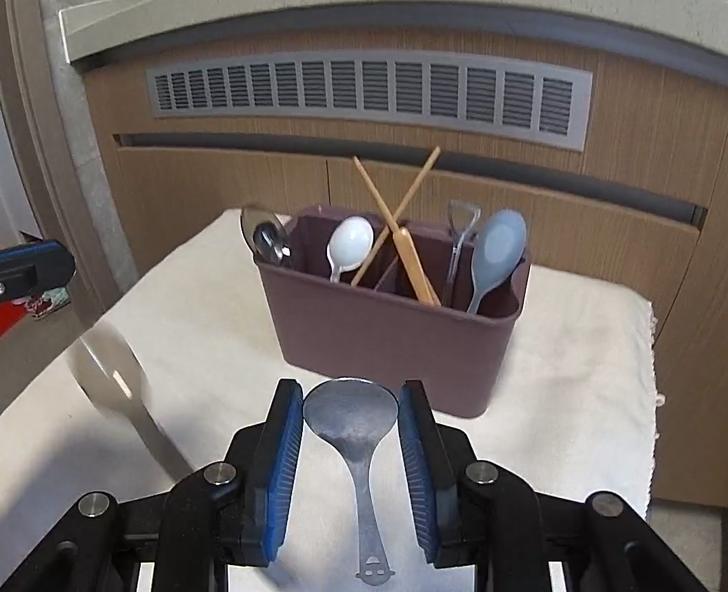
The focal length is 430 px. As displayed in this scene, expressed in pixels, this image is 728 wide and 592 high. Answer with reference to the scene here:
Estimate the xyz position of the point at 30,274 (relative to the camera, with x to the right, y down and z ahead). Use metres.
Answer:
(-0.134, -0.007, 0.132)

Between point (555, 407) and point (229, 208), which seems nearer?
point (555, 407)

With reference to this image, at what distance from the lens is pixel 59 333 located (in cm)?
115.3

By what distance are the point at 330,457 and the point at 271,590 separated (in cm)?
10.5

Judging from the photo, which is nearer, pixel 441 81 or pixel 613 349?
pixel 613 349

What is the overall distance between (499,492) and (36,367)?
143.9 centimetres

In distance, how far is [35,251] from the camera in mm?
137

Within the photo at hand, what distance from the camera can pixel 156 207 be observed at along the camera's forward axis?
68.3 cm

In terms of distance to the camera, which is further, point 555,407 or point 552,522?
point 555,407

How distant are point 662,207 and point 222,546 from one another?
1.529 ft

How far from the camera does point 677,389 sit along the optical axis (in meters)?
0.451

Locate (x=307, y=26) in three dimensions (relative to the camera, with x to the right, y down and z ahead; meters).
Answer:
(-0.060, -0.294, 0.395)

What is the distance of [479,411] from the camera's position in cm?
30.1

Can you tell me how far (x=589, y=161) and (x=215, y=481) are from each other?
1.368ft

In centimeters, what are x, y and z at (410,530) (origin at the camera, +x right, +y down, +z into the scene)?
(3.0, 14.8, 23.8)

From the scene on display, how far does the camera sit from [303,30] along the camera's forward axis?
1.310 ft

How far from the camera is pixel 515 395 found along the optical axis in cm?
31.7

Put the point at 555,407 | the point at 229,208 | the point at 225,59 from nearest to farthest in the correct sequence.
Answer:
the point at 555,407 → the point at 225,59 → the point at 229,208

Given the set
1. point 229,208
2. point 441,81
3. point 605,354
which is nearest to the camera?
point 605,354

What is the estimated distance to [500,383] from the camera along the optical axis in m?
0.330

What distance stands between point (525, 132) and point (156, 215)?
0.626 m

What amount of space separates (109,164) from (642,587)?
87.1 centimetres

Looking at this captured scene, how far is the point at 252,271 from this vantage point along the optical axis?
46.7cm
